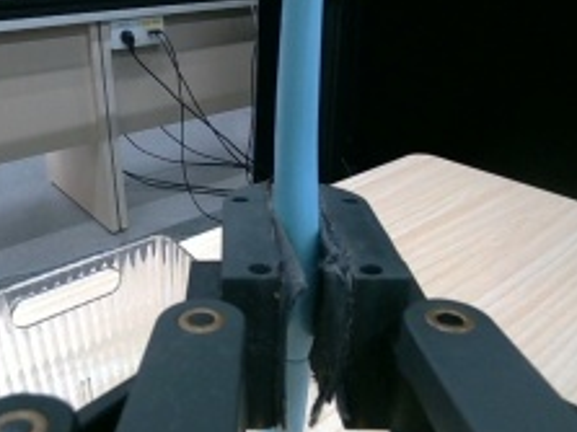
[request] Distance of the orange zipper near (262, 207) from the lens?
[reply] not in the image
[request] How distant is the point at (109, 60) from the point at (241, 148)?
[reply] 58.8 cm
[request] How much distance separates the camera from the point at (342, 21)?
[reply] 140.7 cm
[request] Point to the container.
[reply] (73, 319)
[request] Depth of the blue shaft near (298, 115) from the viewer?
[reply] 9.0 cm
